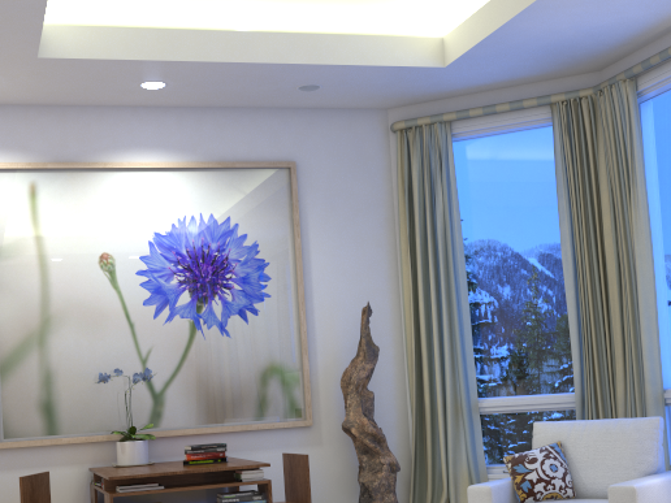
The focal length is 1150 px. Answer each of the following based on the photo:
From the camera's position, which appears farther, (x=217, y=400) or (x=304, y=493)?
(x=217, y=400)

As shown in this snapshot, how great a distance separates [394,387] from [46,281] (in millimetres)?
1994

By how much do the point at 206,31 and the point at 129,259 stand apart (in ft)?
4.28

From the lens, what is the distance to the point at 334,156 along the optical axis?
6534 mm

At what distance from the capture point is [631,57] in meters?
5.87

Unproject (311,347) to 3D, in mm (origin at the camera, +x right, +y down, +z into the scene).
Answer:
(-133, 533, 6339)

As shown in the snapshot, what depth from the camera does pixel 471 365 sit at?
6312mm

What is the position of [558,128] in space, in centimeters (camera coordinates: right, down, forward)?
(118, -65, 619)

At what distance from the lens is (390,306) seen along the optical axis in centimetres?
651

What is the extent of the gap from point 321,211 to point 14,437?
2057mm

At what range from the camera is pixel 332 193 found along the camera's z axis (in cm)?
650

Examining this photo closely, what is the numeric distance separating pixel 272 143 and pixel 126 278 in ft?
3.65

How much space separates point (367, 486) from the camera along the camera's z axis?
6030 mm

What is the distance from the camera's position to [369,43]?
227 inches

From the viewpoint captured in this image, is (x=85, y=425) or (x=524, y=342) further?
(x=524, y=342)

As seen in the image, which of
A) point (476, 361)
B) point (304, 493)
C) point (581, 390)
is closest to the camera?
point (304, 493)

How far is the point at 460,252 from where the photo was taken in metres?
6.38

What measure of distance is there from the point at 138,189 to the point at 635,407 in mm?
2817

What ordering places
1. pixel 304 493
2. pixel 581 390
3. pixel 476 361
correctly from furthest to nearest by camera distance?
pixel 476 361 > pixel 581 390 > pixel 304 493

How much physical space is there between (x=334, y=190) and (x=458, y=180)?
0.70 m

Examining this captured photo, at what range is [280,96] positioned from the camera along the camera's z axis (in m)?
6.23

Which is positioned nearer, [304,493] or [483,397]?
[304,493]

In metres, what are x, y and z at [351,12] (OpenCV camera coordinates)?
(0.08, -1.17, 5.80)
